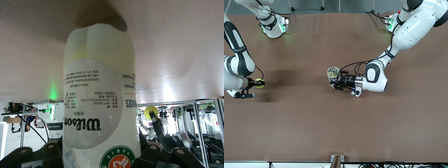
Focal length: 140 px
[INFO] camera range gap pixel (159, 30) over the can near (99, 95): 45 mm
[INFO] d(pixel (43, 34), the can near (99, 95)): 96 mm
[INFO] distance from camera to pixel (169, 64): 256 mm
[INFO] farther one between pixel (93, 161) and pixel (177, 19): pixel (177, 19)
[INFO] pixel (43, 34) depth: 141 mm
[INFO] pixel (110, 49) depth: 111 mm
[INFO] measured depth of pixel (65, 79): 116 mm
